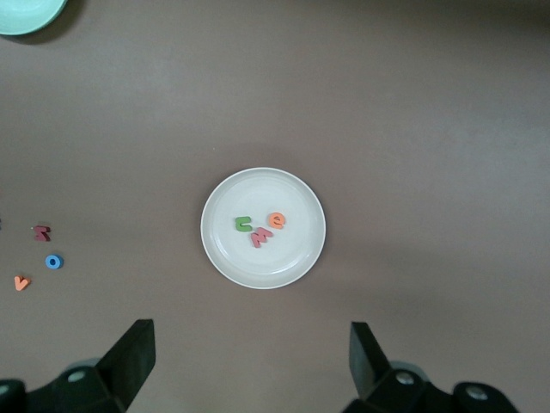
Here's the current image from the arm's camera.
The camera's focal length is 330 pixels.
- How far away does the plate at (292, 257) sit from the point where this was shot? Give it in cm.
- About 55.6 cm
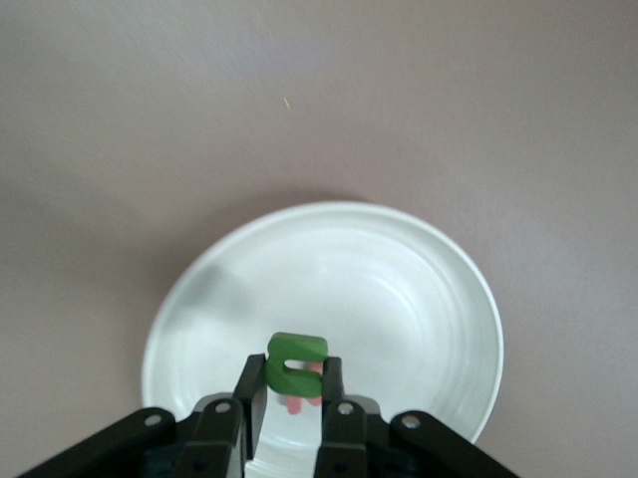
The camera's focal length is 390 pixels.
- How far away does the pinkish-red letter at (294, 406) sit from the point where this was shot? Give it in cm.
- About 19.5 cm
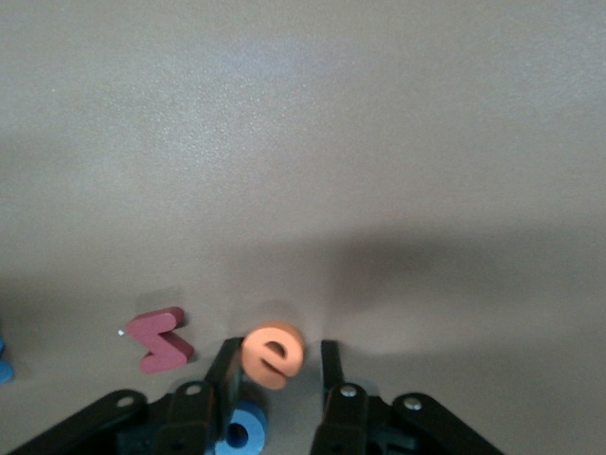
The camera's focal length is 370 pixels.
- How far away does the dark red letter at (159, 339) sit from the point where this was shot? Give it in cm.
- About 15.3 cm
